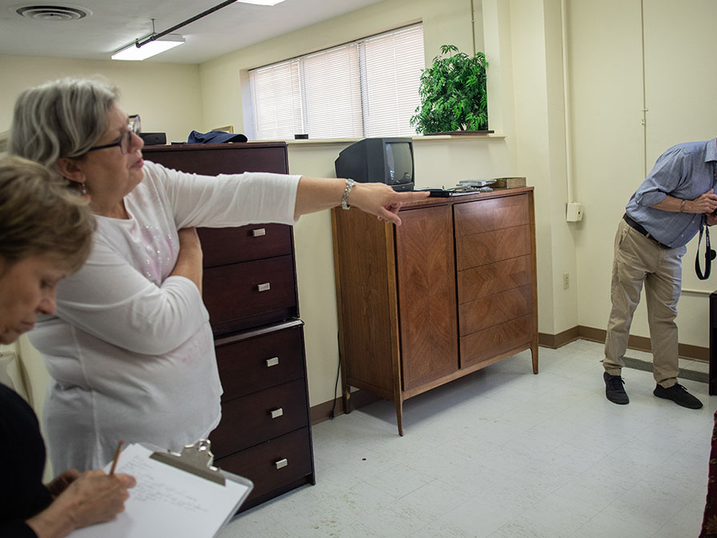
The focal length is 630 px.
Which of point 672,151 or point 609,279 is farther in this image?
point 609,279

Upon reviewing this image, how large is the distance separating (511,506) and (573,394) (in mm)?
1281

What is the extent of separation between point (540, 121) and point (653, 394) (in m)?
1.92

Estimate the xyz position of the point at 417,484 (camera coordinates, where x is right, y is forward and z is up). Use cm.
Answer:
(25, 269, -92)

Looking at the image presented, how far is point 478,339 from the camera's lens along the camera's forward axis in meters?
3.57

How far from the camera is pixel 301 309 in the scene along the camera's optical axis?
3.39 meters

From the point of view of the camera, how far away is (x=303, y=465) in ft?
9.01

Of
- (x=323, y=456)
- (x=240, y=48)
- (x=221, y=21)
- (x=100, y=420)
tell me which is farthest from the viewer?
(x=240, y=48)

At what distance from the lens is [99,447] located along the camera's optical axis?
129 cm

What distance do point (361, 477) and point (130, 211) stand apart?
73.9 inches

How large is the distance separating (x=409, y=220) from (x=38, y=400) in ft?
5.91

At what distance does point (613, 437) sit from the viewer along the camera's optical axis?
2.98 metres

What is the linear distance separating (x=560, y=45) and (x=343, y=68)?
3087 millimetres

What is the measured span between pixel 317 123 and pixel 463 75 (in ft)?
10.9

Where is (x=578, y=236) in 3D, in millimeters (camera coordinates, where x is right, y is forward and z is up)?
(1584, 4444, 235)

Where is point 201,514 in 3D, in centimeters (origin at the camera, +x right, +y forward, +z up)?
(-24, 96, -37)

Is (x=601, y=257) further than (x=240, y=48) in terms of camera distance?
No

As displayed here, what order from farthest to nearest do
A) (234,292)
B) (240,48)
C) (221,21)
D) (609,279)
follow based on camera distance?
(240,48), (221,21), (609,279), (234,292)

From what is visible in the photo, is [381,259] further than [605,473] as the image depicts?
Yes

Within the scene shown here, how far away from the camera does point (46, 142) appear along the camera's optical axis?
1161 mm

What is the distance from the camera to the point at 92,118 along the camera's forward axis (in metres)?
1.19

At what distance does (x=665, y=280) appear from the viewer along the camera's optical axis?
3294mm

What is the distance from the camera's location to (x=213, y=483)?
1.01m
